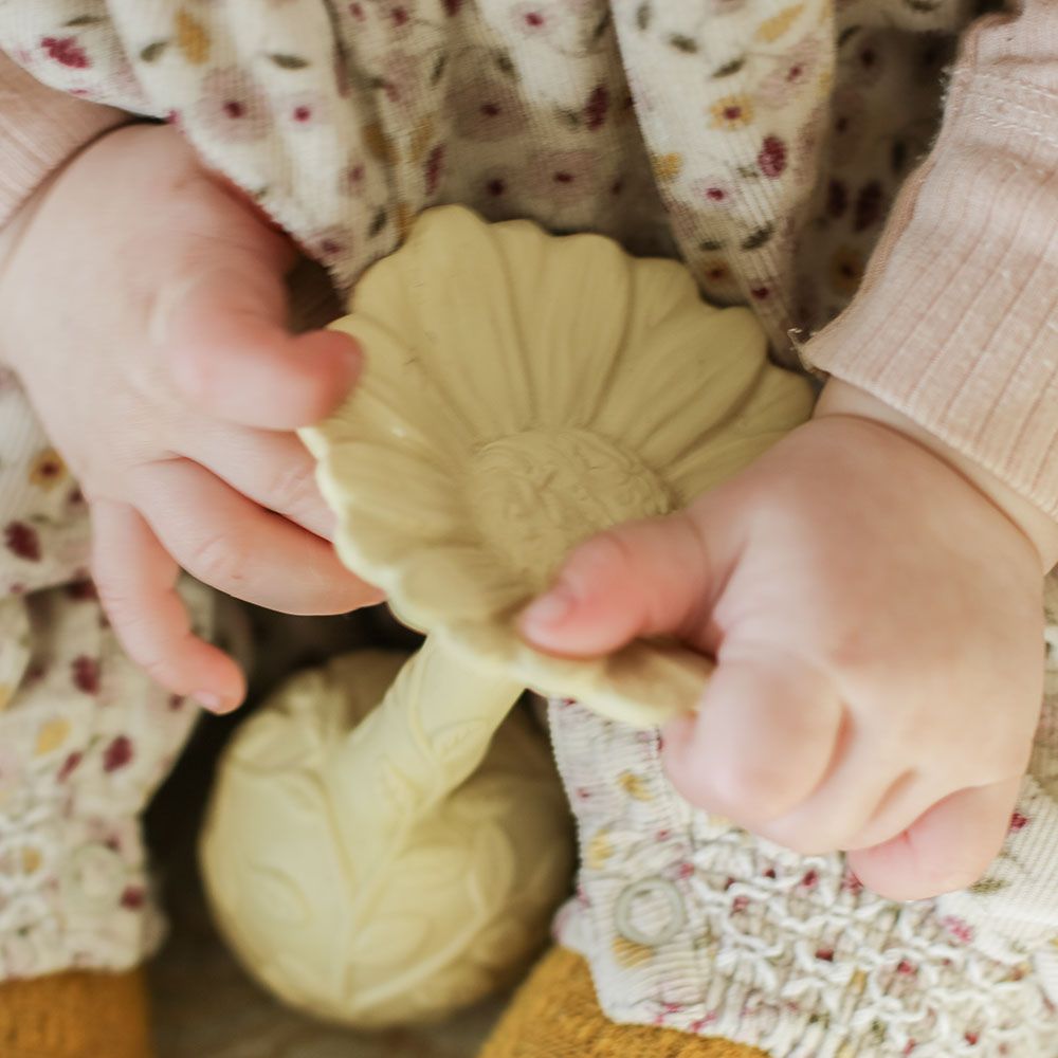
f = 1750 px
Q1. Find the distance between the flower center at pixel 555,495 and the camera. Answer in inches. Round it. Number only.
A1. 8

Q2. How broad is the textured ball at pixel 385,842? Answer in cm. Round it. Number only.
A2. 5

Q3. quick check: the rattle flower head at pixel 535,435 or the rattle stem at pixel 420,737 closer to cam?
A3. rattle flower head

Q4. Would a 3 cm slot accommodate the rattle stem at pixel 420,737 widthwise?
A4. Yes

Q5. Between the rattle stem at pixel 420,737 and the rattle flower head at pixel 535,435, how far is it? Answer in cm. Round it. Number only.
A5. 6

